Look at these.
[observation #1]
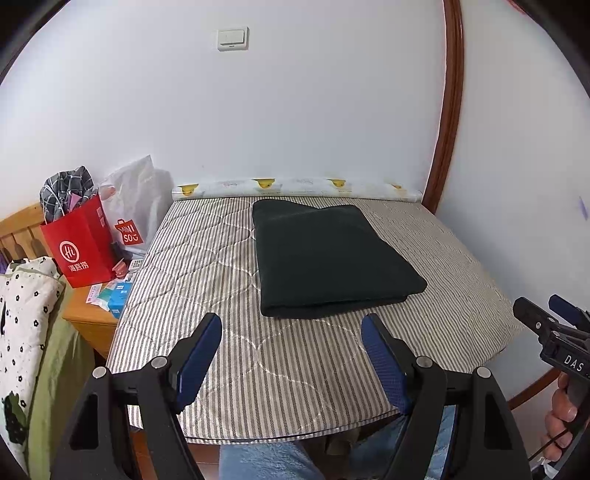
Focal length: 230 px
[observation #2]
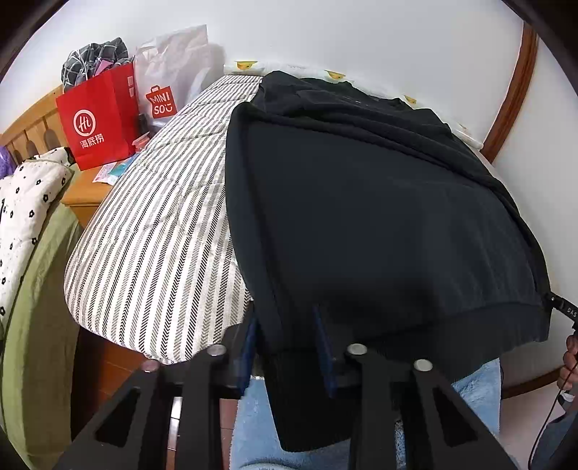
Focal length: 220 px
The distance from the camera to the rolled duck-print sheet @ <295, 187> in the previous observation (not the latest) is 68.6 cm.
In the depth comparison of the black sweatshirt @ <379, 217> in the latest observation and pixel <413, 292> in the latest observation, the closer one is pixel <413, 292> in the latest observation.
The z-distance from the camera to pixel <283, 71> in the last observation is 43.5 cm.
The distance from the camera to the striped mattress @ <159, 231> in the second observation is 14.9 cm.
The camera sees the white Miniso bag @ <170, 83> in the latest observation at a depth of 37.5 cm.
